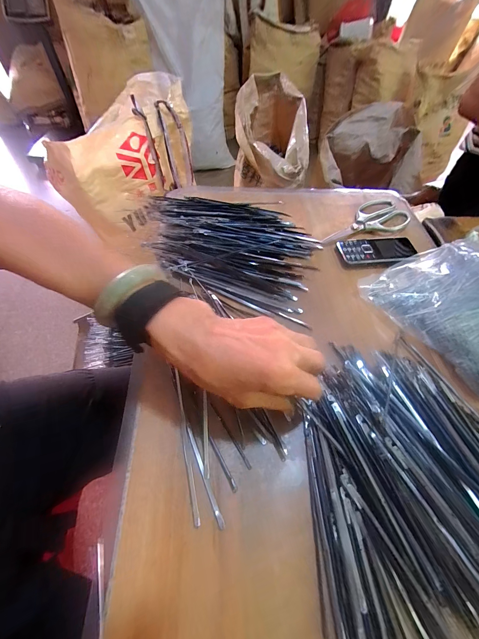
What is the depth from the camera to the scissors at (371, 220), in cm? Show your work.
Edge pixels: (321, 240), (409, 223)
Actual size parallel to the image plane ≈ 16.2 cm
Size in pixels = √((409 - 321)² + (240 - 223)²) = 90 px
Focal length ≈ 260 px
Depth = focal length × actual size / size in pixels = 260 × 16.2 / 90 = 46.8 cm
